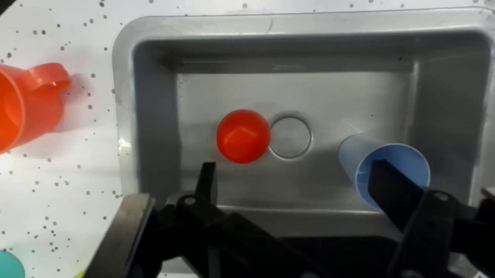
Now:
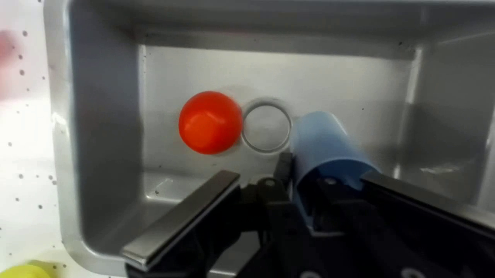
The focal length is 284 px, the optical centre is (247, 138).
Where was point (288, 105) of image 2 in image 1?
[307, 116]
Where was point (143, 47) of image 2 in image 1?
[179, 75]
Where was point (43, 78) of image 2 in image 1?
[108, 110]
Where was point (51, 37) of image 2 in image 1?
[117, 77]
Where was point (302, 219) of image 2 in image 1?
on the gripper
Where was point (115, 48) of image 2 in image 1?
[159, 79]
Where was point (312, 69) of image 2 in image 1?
[326, 85]
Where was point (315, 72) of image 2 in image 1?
[329, 87]
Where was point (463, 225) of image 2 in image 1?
on the gripper
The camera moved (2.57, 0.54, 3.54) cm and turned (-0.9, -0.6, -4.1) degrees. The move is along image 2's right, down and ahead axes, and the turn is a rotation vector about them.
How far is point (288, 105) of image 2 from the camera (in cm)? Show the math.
In image 1: (307, 116)
Lens distortion: small
Corrected for the turn = (307, 116) rotated by (0.9, 0.6, 4.1) degrees = (312, 116)
Disparity in x = 312 - 288 = 24 px
Pixels from centre = 312 - 247 = 65 px
Depth = (focal length × move right - pixels from centre × move ahead) / disparity = (284 × 2.57 - 65 × 3.54) / 24 = (729.88 - 230.1) / 24 = 499.78 / 24 = 20.8 cm
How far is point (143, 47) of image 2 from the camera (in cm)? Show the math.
In image 1: (179, 75)
Lens distortion: small
Corrected for the turn = (179, 75) rotated by (0.9, 0.6, 4.1) degrees = (187, 66)
Disparity in x = 187 - 143 = 44 px
Pixels from centre = 187 - 247 = -60 px
Depth = (focal length × move right - pixels from centre × move ahead) / disparity = (284 × 2.57 - (-60) × 3.54) / 44 = (729.88 - (-212.4)) / 44 = 942.28 / 44 = 21.4 cm
